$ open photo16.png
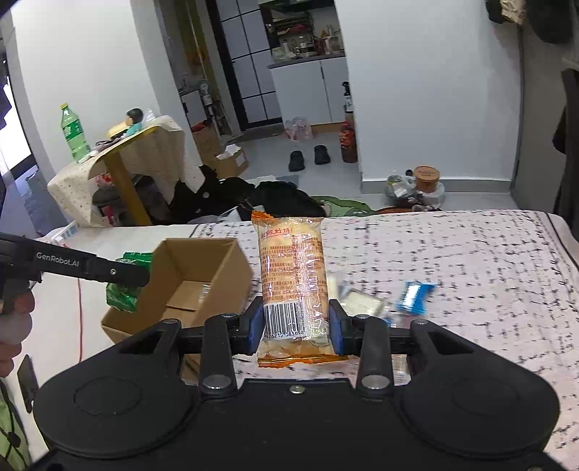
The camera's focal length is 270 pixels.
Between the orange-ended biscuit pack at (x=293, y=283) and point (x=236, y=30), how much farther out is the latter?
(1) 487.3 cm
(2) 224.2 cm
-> 2
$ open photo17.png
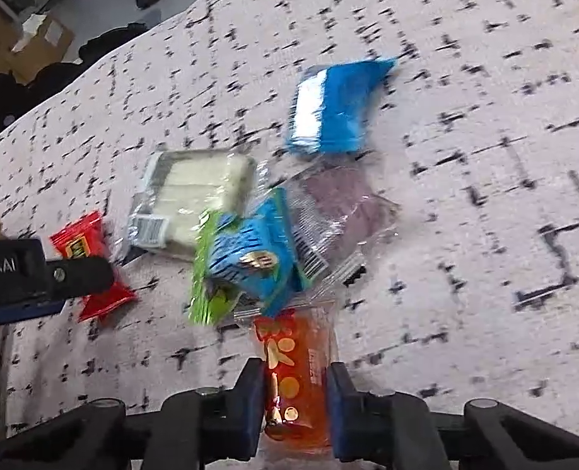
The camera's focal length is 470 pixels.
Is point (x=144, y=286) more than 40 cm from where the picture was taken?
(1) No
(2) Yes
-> 1
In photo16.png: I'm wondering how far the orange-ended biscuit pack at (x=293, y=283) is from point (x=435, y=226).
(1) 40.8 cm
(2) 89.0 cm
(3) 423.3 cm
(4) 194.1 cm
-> 1
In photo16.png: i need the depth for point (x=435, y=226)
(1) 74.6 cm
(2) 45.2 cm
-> 2
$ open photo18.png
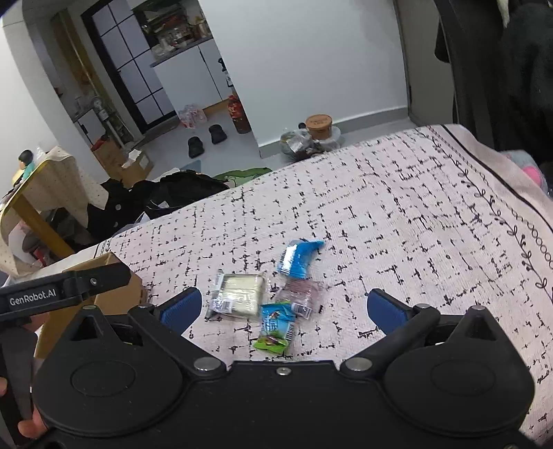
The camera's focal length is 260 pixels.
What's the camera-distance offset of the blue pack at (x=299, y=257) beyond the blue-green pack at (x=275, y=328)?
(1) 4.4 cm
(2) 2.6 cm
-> 1
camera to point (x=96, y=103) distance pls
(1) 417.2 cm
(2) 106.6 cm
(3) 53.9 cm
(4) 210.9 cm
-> 4
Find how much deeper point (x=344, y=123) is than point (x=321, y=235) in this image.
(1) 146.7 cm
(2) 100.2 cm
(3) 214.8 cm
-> 2
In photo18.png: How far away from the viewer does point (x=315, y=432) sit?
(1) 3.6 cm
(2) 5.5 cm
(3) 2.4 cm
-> 1
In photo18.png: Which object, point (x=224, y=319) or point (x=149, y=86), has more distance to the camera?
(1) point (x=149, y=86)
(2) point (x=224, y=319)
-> 1
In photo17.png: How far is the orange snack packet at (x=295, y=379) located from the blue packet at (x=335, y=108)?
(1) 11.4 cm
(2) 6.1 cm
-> 1
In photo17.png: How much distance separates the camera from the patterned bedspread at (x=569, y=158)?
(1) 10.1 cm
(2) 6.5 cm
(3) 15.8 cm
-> 3
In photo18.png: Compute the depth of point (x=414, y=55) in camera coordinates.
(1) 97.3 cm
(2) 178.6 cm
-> 1
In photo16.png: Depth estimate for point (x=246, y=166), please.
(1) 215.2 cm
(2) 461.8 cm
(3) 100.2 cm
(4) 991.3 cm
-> 1
